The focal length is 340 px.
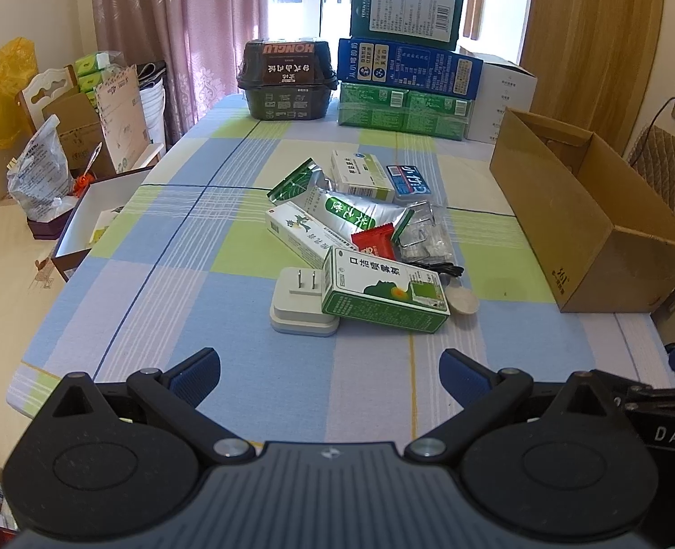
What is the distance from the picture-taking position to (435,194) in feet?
1.60

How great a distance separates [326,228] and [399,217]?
0.09 meters

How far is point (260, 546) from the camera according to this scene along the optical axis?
0.04m

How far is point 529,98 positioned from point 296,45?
491 millimetres

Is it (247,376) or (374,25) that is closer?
(247,376)

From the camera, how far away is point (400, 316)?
0.955 feet

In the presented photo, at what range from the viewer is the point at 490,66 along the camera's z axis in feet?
1.71

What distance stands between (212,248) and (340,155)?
0.24m

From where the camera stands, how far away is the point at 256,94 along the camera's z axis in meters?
0.60

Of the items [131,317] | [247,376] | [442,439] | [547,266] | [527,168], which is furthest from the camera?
[527,168]

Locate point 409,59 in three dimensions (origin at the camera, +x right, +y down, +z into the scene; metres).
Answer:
(0.138, -0.403, 0.529)

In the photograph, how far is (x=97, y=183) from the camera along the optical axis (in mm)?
784

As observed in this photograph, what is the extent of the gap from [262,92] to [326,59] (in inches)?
5.75

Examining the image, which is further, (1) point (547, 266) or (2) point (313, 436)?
(1) point (547, 266)

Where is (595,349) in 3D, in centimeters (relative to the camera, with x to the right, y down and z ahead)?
(29.9, 8.8, 29.7)

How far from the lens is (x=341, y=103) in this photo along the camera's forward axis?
1.979 feet

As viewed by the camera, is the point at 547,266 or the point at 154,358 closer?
the point at 154,358

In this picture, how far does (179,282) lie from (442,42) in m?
0.60

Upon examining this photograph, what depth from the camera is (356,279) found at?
28.2 cm

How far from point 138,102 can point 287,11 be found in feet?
2.87

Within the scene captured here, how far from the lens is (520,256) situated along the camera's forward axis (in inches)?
15.85

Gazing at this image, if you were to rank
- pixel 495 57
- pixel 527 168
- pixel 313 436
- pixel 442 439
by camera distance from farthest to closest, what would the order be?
pixel 495 57 → pixel 527 168 → pixel 313 436 → pixel 442 439

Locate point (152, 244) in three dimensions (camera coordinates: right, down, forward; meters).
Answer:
(-0.236, -0.038, 0.381)
